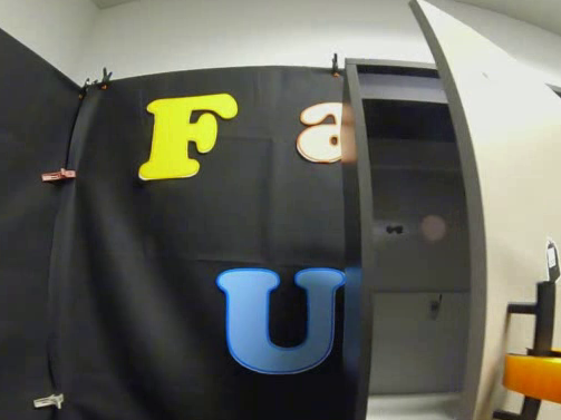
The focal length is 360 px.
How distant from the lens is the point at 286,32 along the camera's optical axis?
3.757ft

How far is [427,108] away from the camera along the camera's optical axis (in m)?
0.54

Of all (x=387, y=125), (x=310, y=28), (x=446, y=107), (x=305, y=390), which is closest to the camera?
(x=446, y=107)

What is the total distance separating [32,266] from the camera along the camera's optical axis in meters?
0.77

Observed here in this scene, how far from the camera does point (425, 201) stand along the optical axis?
72.9 centimetres

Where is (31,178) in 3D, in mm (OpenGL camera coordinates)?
(-675, 136, -816)

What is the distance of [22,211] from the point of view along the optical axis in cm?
77.0

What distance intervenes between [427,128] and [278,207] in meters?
0.44

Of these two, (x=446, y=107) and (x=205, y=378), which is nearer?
(x=446, y=107)

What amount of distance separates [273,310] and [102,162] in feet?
2.34

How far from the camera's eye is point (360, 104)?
1.579 ft

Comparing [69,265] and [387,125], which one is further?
[69,265]

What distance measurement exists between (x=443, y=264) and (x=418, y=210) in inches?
5.51

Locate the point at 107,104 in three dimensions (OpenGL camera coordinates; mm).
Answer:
(-555, 430, -1052)

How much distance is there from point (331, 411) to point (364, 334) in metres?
0.55

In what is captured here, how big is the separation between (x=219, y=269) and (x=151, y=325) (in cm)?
25.5

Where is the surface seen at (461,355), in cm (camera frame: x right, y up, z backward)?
(39.5, -32.8, -62.9)

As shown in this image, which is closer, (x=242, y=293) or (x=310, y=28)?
(x=242, y=293)

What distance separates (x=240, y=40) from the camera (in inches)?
45.04

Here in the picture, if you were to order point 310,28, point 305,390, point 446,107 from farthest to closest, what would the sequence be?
point 310,28, point 305,390, point 446,107

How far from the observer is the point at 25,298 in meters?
0.72

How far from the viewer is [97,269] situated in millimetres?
887

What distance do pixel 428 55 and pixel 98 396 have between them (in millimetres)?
1640
